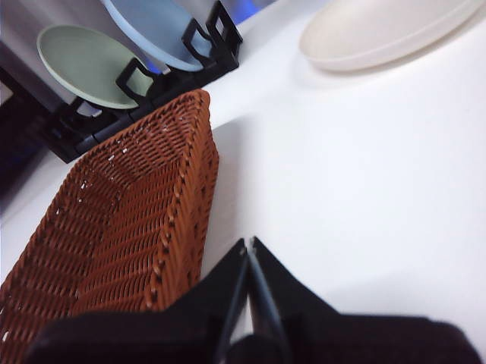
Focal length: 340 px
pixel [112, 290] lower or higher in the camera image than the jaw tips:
lower
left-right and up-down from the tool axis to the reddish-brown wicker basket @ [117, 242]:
left by 0.136 m / down by 0.115 m
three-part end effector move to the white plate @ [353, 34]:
right by 0.123 m / up by 0.087 m / forward by 0.323 m
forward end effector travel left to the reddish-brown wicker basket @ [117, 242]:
0.193 m
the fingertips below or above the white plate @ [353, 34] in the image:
below
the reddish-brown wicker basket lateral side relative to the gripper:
left
